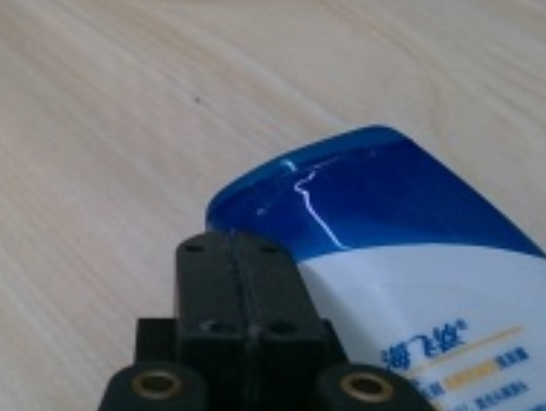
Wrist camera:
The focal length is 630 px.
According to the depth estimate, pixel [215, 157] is 6.3 in from the camera.
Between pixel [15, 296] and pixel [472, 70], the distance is 5.0 in.
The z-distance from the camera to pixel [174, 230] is 5.9 in.
